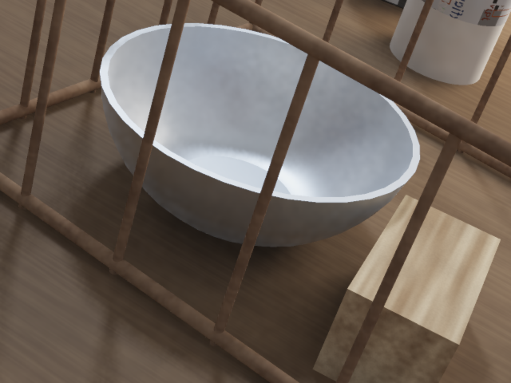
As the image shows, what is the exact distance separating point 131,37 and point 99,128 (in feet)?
0.161

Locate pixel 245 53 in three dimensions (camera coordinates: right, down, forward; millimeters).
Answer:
(-5, -64, 446)

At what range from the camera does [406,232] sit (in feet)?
0.915

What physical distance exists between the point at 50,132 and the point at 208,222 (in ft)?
0.334

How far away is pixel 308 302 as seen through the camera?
373mm

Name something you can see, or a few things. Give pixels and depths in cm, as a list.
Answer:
- block (413,302): 32.6 cm

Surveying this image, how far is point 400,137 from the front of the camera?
41.0 centimetres

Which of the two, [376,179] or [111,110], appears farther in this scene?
[376,179]

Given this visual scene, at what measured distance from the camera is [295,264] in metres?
0.391

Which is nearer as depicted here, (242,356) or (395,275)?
(395,275)

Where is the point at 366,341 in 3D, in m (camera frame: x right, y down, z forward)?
(0.034, 0.047, 0.301)

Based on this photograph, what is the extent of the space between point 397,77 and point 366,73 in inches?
10.05

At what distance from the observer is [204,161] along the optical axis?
42.7cm

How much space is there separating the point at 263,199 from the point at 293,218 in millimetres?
44

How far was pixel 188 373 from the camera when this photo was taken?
0.324m

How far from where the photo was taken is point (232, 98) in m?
0.448

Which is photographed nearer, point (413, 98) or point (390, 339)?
point (413, 98)

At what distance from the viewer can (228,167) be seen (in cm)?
42.9
